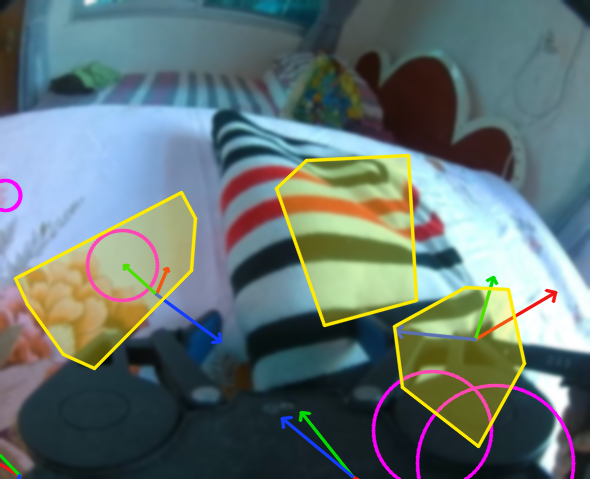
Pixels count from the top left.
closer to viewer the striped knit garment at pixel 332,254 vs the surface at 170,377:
The surface at 170,377.
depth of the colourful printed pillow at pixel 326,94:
44.4 inches.
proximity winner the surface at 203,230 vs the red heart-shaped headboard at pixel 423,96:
The surface at 203,230.
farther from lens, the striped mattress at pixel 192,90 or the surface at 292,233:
The striped mattress at pixel 192,90.
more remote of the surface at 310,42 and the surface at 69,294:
The surface at 310,42.
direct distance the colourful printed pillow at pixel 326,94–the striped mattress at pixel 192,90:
26.4 inches.
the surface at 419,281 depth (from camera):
6.4 inches.
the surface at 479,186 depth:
22.5 inches.
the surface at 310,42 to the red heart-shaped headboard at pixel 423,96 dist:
33.2 inches.
